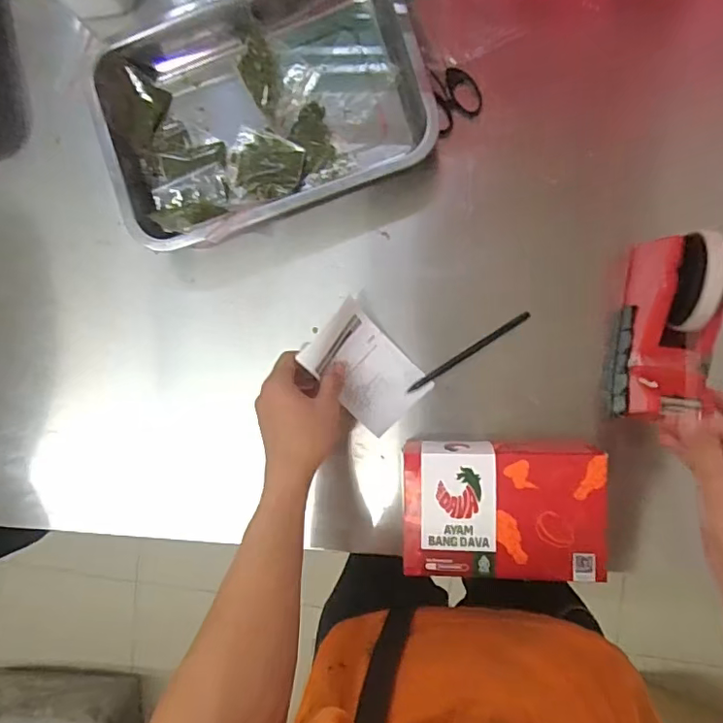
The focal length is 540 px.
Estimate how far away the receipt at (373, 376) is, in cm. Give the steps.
Endpoints: (323, 326), (405, 414)
Physical size ≈ 11.8 cm
Size in pixels = √((405 - 323)² + (414 - 326)²) = 120 px
Depth = focal length × physical size / size in pixels = 540 × 11.8 / 120 = 53.1 cm
